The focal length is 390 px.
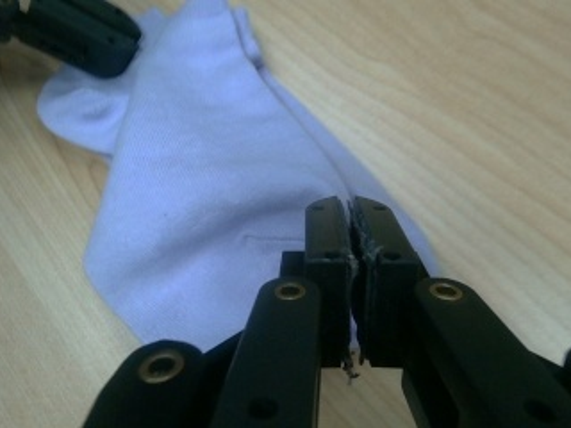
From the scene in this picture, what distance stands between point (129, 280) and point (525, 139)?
6.50 inches

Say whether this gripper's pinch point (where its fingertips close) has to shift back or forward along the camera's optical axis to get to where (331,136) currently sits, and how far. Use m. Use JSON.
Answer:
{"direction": "forward", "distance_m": 0.056}

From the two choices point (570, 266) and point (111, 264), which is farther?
point (570, 266)

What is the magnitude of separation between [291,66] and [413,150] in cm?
7.1

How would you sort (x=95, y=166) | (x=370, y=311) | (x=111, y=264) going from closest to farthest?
(x=370, y=311) → (x=111, y=264) → (x=95, y=166)

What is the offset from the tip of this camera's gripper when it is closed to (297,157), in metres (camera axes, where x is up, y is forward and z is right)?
(0.025, 0.014, -0.011)

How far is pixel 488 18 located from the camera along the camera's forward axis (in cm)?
18.9

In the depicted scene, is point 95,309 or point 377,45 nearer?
point 95,309

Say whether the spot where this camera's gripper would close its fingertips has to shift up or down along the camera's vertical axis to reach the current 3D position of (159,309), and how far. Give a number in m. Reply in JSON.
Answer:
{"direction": "down", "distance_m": 0.022}

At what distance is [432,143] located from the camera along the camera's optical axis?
0.539 feet

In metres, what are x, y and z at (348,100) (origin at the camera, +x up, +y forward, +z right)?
(0.052, 0.176, 0.029)

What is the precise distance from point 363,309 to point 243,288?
0.048 metres

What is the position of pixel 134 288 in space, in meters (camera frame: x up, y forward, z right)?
(-0.022, 0.119, -0.045)

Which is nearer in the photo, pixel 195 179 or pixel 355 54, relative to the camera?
pixel 195 179

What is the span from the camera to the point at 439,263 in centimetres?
14.5

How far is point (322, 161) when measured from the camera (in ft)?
0.428

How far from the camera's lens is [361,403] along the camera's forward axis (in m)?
0.129

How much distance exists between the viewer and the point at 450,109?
170 mm

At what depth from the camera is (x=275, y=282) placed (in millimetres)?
75

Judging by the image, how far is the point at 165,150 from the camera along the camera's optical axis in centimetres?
12.9

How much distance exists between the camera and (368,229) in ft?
0.280

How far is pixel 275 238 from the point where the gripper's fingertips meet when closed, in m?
0.021

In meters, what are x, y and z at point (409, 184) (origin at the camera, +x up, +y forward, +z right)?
(0.012, 0.158, 0.051)

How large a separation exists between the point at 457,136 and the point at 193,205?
11.8 centimetres

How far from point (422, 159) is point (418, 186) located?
13 mm

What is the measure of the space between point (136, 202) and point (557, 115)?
0.581ft

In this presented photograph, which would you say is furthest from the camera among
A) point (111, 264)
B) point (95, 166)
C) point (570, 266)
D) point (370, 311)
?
point (95, 166)
